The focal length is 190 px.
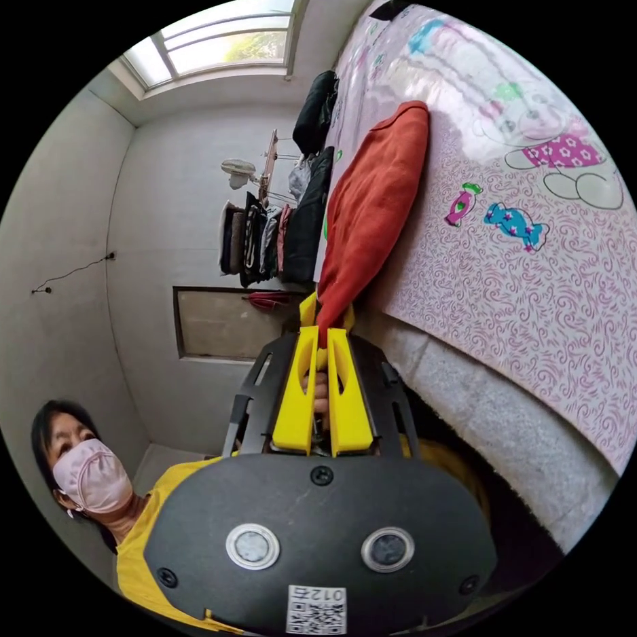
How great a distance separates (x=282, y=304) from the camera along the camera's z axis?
7.045ft

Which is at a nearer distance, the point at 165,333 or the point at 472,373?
the point at 472,373

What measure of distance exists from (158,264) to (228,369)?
1607mm

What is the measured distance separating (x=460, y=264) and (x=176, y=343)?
277.0 centimetres

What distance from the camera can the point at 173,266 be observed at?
5.964ft

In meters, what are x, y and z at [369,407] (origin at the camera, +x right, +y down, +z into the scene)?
(0.020, 0.034, 0.068)

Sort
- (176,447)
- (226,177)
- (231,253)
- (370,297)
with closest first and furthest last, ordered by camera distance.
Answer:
(370,297) → (231,253) → (226,177) → (176,447)

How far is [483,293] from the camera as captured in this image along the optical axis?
3.94 inches

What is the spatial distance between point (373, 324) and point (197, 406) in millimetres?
3149

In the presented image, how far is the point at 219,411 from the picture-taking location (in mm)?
2481

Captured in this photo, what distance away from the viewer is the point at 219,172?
5.327 feet

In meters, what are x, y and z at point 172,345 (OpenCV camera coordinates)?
(-1.907, 0.329, 2.062)

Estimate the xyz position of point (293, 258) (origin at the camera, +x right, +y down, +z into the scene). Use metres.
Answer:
(-0.099, -0.236, 0.727)

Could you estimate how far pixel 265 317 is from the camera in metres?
2.246

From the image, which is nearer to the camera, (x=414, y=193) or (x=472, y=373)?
(x=472, y=373)

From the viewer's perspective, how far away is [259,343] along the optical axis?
7.629 ft

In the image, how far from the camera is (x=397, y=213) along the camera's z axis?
0.178 meters

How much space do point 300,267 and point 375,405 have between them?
2.193 ft

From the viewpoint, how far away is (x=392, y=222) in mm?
184

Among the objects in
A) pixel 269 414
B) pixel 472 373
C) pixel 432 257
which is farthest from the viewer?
pixel 432 257

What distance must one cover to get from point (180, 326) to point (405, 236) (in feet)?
8.574

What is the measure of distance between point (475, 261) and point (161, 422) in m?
4.033

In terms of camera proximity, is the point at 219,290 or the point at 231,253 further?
the point at 219,290
